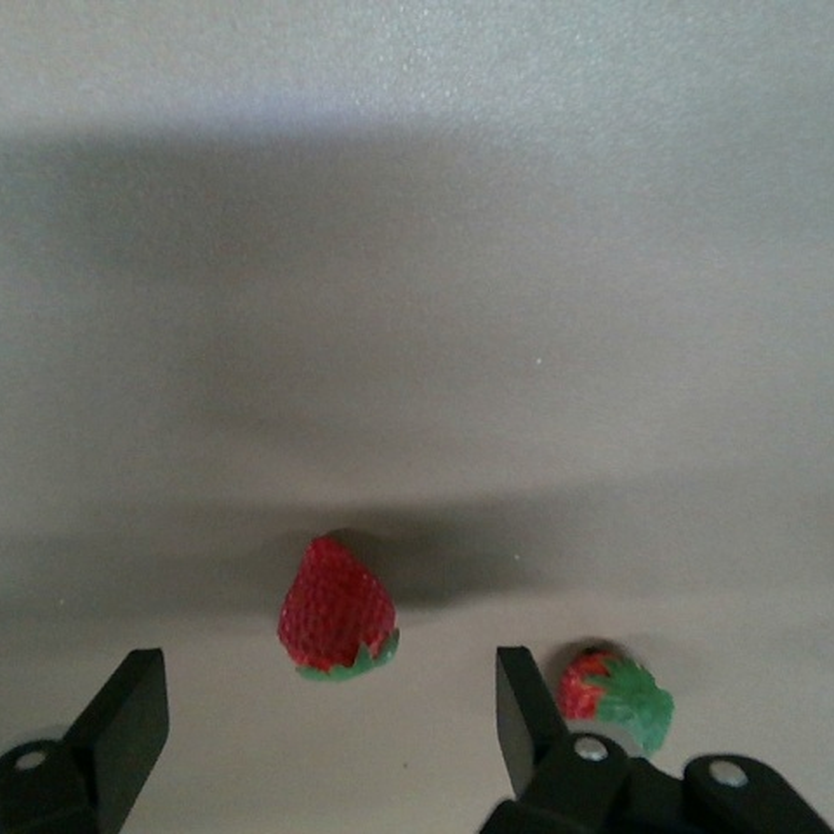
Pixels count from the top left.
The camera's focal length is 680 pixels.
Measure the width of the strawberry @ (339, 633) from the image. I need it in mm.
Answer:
About 30 mm.
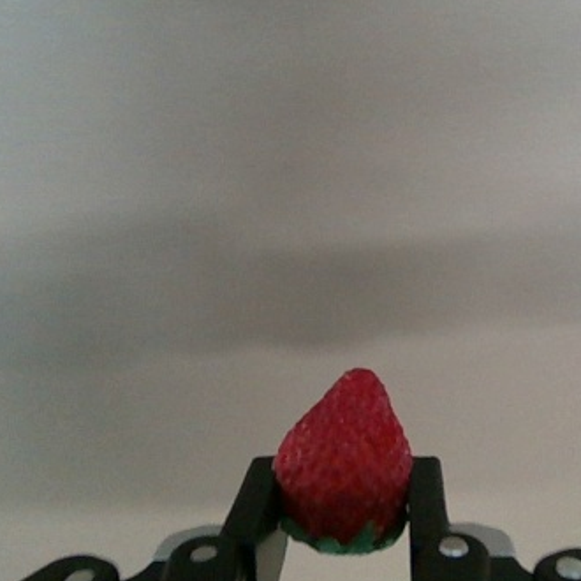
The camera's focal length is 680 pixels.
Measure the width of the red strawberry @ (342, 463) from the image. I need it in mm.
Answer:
About 28 mm.
